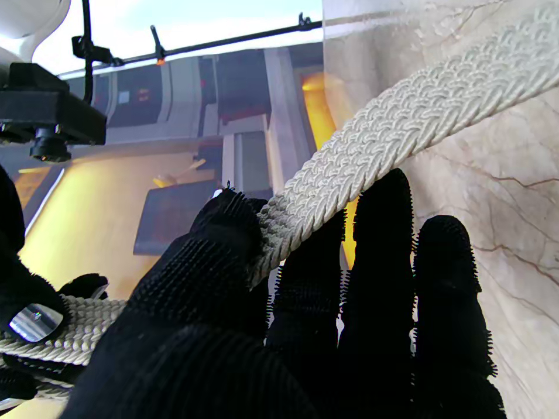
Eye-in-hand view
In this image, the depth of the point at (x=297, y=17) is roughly 920 millimetres.
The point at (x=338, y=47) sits 615 millimetres from the camera.
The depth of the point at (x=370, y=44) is 435 millimetres.
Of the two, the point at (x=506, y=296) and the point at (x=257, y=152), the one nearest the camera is the point at (x=506, y=296).
